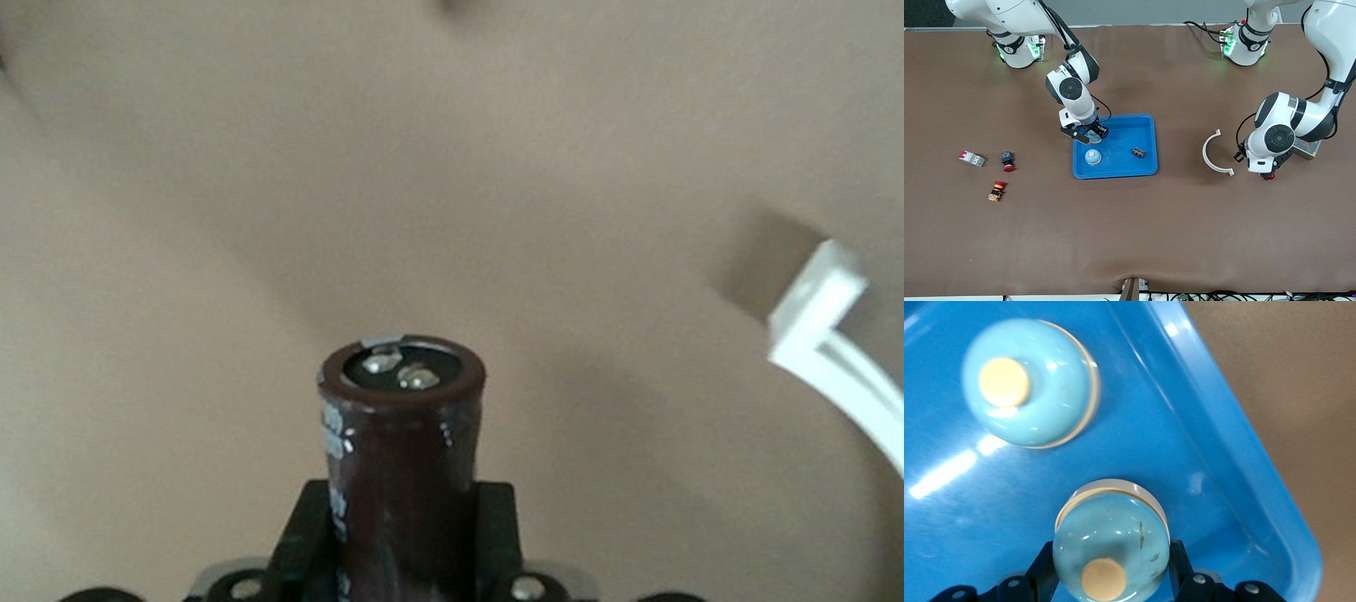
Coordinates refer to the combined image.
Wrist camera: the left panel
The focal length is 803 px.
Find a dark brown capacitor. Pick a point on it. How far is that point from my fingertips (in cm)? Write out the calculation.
Where the fingertips would meet: at (406, 556), depth ≈ 16.4 cm
Dark brown capacitor: at (401, 516), depth ≈ 13.4 cm
Forward = object depth − fingertip depth = 13.4 − 16.4 = -3.0 cm
Right of the fingertips ≈ 0.1 cm
Down from the fingertips ≈ -1.8 cm
Distance = √(forward² + right² + down²) = √((-3.0)² + 0.1² + (-1.8)²) = 3.5 cm
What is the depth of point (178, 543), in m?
0.287
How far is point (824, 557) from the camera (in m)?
0.214
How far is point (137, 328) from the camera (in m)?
0.268
